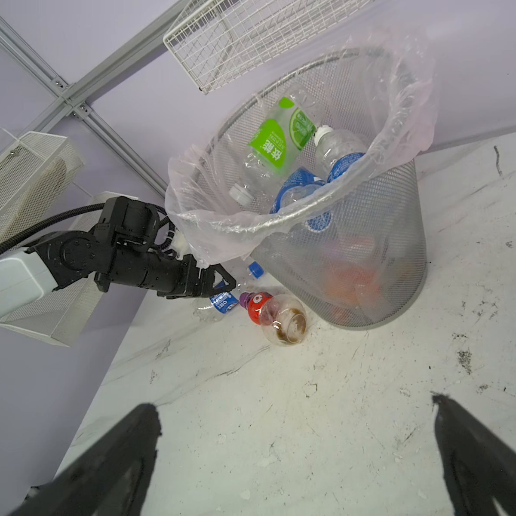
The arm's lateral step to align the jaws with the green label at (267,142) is 2.7cm to the left.
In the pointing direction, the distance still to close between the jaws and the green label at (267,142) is 32.9cm.
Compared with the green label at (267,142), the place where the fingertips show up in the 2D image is lower.
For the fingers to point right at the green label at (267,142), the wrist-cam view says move up.
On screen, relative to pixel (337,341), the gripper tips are lower.
